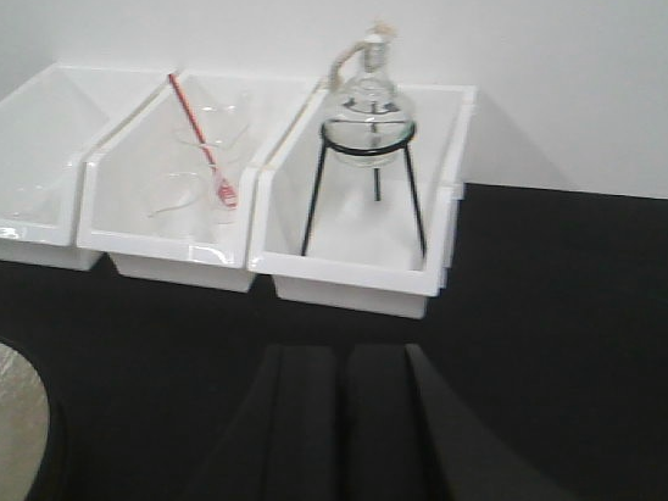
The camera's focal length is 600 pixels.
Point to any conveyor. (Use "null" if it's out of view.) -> null
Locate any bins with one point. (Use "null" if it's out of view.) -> x=174, y=255
